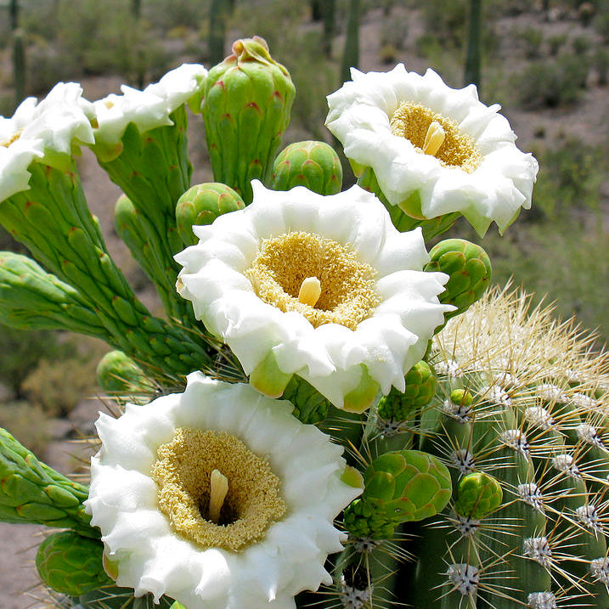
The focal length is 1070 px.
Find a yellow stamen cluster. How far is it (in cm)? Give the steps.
Pixel: (199, 493)
Endpoints: (160, 448), (267, 527)
Size in the image = sqrt((267 - 160)^2 + (527 - 448)^2) = 133 px
Real size: about 4.0 cm
Depth = focal length * real size / size in the image = 1070 * 4.0 / 133 = 32.2 cm
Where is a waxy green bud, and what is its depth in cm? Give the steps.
Pixel: (246, 115)
Endpoints: (246, 203), (255, 36)
Size in the image = sqrt((255 - 246)^2 + (203 - 36)^2) = 167 px
Real size: about 6.3 cm
Depth = focal length * real size / size in the image = 1070 * 6.3 / 167 = 40.4 cm
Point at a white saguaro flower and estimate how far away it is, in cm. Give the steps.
Pixel: (316, 291)
Endpoints: (186, 250), (431, 332)
Size in the image = sqrt((431 - 186)^2 + (332 - 250)^2) = 258 px
Real size: about 7.6 cm
Depth = focal length * real size / size in the image = 1070 * 7.6 / 258 = 31.5 cm
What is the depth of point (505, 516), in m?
0.380
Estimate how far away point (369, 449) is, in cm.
37.3
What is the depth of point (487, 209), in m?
0.337
